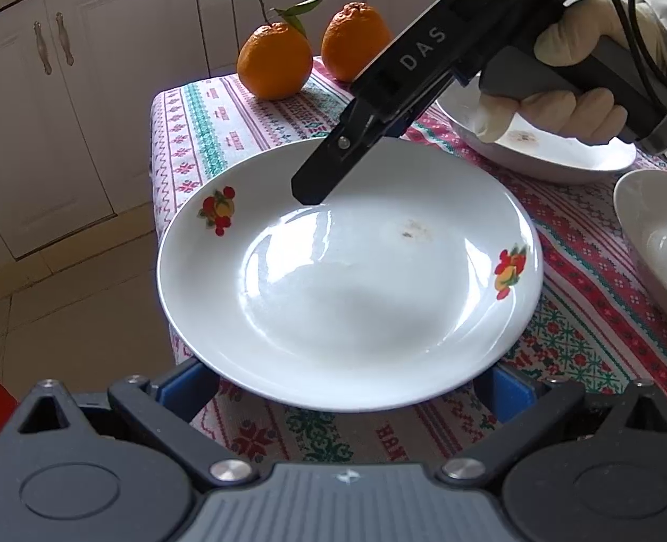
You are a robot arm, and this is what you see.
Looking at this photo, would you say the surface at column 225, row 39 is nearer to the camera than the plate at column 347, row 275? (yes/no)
no

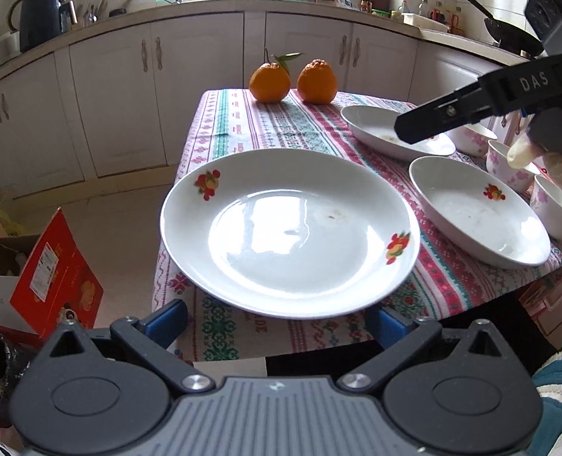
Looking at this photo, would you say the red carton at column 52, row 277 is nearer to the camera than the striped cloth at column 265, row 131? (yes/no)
no

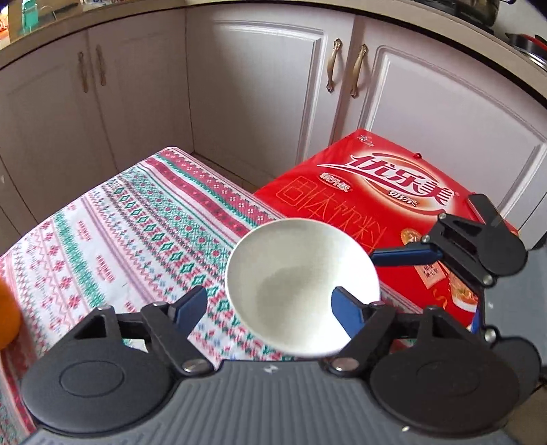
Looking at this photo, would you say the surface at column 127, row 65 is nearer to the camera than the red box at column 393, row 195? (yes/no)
no

